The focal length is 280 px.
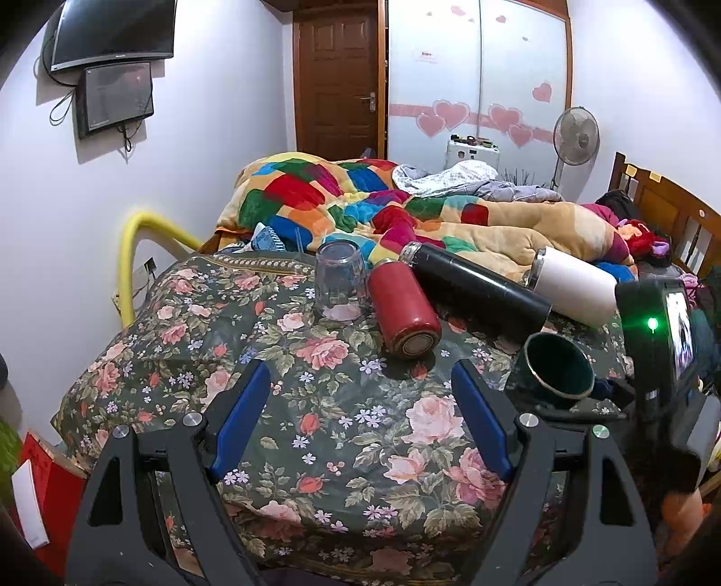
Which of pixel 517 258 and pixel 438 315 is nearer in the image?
pixel 438 315

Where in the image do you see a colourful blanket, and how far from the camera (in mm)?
[360, 199], 905 mm

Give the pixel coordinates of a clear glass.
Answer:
[340, 284]

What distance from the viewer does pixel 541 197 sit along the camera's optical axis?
0.70 m

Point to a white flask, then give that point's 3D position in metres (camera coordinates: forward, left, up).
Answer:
(572, 286), at (0.286, -0.276, 0.005)

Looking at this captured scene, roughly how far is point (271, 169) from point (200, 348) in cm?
66.7

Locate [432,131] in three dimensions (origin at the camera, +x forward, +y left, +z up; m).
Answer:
(1.816, -0.542, 1.207)

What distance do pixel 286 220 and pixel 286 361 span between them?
0.45 metres

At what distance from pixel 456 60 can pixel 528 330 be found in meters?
2.16

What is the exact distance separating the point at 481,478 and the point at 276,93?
114.29 inches

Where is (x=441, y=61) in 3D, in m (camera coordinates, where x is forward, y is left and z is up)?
(1.463, -0.589, 1.686)

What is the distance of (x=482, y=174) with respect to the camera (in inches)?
34.59

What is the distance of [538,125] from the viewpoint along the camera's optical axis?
1569 millimetres

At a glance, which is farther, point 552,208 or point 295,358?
point 552,208

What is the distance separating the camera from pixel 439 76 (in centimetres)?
154.0

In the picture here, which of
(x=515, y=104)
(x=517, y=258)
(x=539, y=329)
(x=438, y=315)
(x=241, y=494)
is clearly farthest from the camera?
(x=515, y=104)

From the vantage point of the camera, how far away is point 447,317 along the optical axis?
1.118ft

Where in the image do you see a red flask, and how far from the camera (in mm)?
(403, 309), 278 mm

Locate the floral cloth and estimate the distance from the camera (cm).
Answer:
(351,433), 23.1 cm

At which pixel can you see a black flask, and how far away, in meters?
(477, 286), 0.305 meters

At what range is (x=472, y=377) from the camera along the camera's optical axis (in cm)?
9.6

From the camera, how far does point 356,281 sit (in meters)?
0.33

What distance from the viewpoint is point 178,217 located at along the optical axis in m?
1.23
